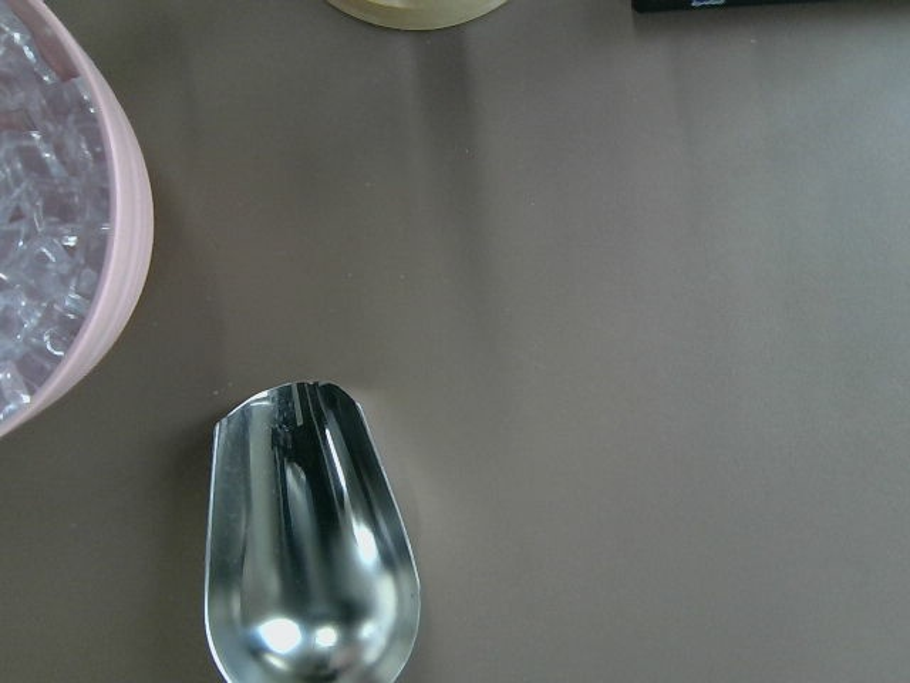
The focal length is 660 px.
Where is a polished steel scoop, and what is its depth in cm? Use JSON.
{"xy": [310, 572], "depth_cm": 30.3}
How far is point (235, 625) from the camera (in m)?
0.298
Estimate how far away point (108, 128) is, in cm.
22.8
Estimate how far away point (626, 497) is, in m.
0.328
